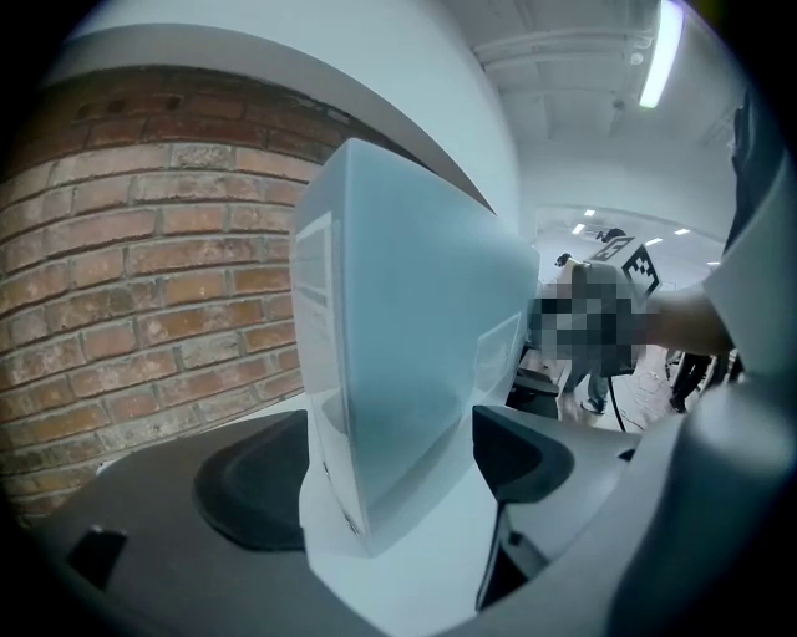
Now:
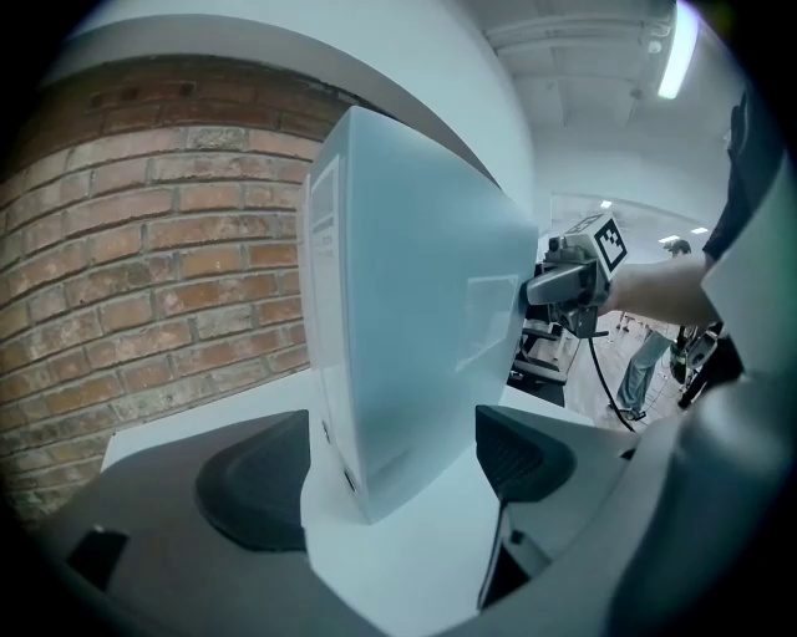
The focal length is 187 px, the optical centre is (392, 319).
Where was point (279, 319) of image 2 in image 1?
[267, 345]
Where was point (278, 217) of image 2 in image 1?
[264, 240]
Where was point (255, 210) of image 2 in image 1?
[241, 233]
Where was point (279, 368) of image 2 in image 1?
[268, 396]
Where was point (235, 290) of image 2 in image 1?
[221, 317]
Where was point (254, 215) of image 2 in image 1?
[240, 239]
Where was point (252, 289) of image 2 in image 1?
[238, 316]
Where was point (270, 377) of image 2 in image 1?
[259, 405]
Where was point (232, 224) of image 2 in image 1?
[216, 248]
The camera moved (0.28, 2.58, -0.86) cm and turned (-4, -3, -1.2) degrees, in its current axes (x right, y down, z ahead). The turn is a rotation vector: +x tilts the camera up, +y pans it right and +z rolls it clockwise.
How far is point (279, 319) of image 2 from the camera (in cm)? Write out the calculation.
In image 1: (267, 345)
Lens distortion: too large to triangulate
Estimated depth ≈ 36.6 cm
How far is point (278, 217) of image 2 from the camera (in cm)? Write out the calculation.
In image 1: (264, 240)
Lens distortion: too large to triangulate
Estimated depth ≈ 31.0 cm
